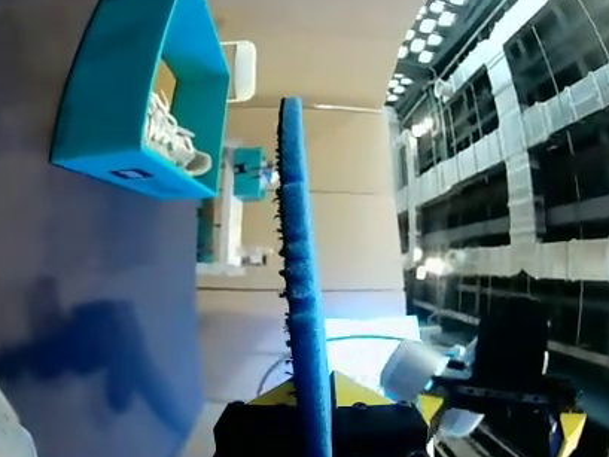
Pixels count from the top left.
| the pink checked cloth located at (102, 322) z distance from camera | pink checked cloth not found |
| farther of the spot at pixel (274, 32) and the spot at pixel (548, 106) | the spot at pixel (548, 106) |
